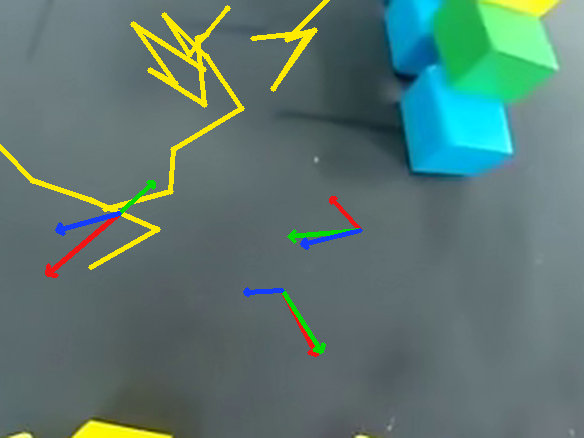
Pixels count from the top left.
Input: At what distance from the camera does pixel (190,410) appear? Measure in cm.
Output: Approximately 13.3 cm
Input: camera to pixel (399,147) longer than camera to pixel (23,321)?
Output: Yes
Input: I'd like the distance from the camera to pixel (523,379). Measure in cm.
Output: Approximately 15.8 cm
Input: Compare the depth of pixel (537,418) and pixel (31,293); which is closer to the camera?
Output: Pixel (31,293)
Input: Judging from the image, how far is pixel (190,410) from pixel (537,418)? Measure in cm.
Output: Approximately 15.0 cm
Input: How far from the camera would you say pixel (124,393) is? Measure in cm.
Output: Approximately 13.0 cm
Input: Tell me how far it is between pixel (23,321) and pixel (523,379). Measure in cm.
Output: Approximately 20.0 cm
